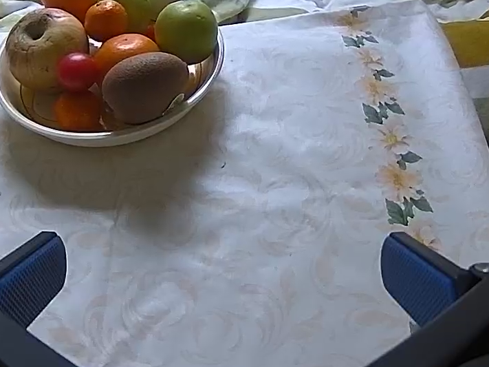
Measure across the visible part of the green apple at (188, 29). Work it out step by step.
Actual size: about 5.2 cm
Edges: (158, 14), (215, 43)
Size in the image = sqrt((215 - 158)^2 + (43 - 14)^2) = 64 px
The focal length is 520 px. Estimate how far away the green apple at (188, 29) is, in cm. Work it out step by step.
Distance from the camera = focal length * actual size / size in the image = 520 * 5.2 / 64 = 42.2 cm
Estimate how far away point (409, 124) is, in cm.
40.6
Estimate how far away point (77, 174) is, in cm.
37.0
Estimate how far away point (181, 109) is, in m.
0.372
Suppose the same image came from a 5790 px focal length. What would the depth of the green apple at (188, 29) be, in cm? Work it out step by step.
Distance from the camera = focal length * actual size / size in the image = 5790 * 5.2 / 64 = 470.4 cm
